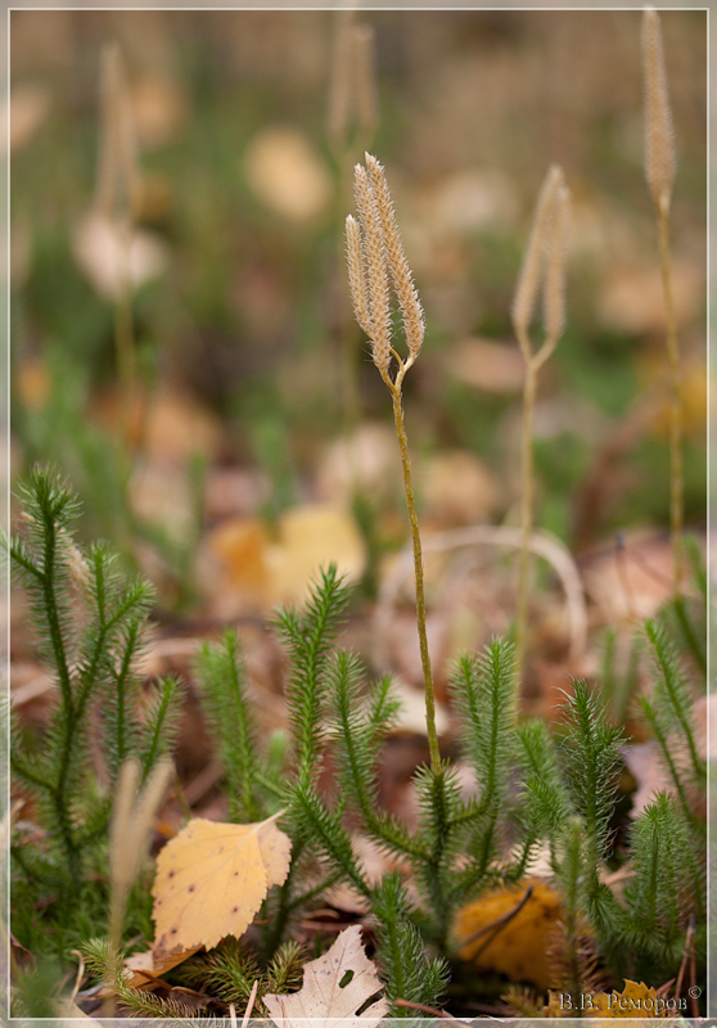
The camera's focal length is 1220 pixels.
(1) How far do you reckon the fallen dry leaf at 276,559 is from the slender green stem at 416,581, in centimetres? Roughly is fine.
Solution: Approximately 19 cm.
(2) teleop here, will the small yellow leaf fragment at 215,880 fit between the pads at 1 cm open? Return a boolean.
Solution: false
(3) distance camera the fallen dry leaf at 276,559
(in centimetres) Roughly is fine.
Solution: The depth is 42 cm.
